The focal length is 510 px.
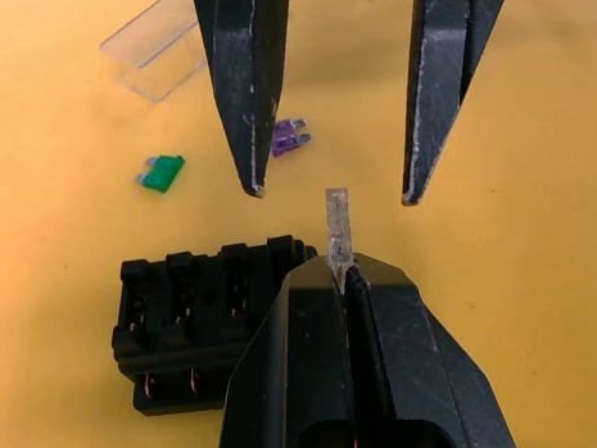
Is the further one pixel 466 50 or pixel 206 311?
pixel 206 311

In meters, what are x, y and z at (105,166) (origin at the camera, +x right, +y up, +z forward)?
(-0.088, 0.027, 0.231)

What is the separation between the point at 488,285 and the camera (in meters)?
0.163

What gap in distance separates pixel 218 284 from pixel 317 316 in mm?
90

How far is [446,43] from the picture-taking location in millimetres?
90

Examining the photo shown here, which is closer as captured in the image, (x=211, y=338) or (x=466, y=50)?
(x=466, y=50)

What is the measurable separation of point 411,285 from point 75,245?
0.171 meters

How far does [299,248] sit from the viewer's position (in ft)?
0.519

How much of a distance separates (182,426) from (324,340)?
11.3 centimetres

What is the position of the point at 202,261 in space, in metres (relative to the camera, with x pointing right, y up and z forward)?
(-0.031, -0.012, 0.160)

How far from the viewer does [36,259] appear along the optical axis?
0.679 ft

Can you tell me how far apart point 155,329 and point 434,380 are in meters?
0.105

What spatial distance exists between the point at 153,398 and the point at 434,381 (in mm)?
118

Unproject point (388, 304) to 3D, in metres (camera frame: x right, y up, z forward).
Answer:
(0.013, -0.011, 0.072)

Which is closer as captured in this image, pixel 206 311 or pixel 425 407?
pixel 425 407

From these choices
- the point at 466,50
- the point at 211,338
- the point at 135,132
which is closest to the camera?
the point at 466,50

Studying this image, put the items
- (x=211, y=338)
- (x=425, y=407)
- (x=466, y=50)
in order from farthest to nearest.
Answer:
1. (x=211, y=338)
2. (x=466, y=50)
3. (x=425, y=407)

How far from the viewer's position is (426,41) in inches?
3.57

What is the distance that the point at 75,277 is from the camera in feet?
0.646

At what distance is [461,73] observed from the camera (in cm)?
9.1

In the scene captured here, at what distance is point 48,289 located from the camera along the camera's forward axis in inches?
7.72

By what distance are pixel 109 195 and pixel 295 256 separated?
0.107m

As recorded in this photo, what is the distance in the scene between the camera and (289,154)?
0.215 meters
